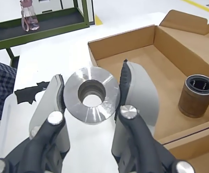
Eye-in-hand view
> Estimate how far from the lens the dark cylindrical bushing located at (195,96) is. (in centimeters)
29.4 cm.
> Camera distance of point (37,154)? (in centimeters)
7.1 cm.
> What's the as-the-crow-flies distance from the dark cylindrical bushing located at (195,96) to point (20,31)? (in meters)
1.174 m.
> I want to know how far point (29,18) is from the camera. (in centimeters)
111.6 cm.
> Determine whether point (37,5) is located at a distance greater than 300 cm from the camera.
No.
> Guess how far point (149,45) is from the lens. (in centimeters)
51.6 cm.
